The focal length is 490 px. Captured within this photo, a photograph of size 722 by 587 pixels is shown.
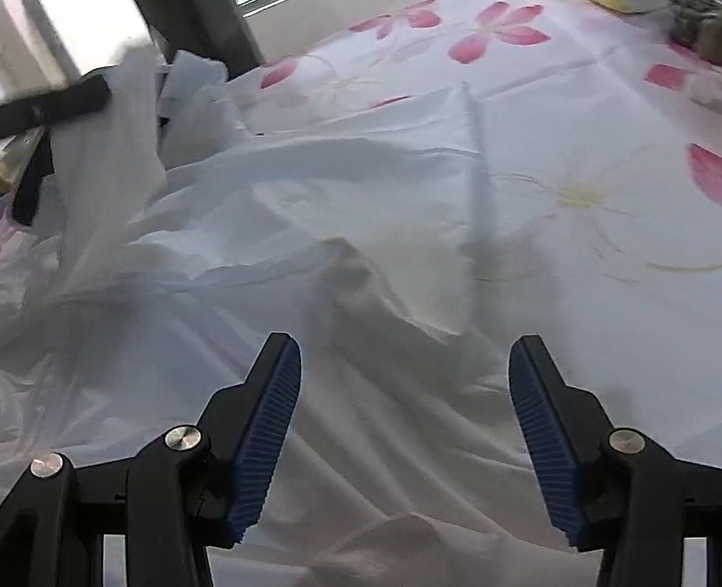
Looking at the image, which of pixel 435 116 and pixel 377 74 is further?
pixel 377 74

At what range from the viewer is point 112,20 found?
162.8cm

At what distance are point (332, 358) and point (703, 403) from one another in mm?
134

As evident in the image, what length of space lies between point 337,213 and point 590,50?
0.663 ft

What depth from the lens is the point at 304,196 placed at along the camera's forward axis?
25.3cm

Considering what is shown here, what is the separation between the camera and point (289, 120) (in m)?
0.362

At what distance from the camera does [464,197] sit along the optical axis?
21.7 cm

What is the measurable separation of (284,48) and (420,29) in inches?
60.00

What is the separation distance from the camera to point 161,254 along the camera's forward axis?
0.903ft

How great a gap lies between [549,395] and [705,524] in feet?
0.136

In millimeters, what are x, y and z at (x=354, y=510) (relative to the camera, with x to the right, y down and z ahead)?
(-3, 70, 146)

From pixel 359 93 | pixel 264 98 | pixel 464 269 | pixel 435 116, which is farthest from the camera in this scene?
pixel 264 98

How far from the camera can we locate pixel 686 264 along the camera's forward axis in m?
0.155

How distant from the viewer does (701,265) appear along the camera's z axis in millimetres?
151

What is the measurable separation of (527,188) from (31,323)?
1.144 ft

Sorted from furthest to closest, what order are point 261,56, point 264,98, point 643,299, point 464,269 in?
1. point 261,56
2. point 264,98
3. point 464,269
4. point 643,299

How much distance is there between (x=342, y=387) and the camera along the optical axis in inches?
6.98

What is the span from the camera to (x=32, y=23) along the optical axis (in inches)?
58.79

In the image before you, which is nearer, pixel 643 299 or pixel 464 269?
pixel 643 299

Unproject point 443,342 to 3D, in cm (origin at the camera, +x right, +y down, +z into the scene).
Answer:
(3.0, 1.8, 17.5)

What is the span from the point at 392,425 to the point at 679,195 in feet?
0.498

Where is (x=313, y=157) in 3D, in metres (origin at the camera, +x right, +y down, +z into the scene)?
(-0.027, -0.076, 0.265)

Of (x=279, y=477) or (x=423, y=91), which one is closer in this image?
(x=279, y=477)
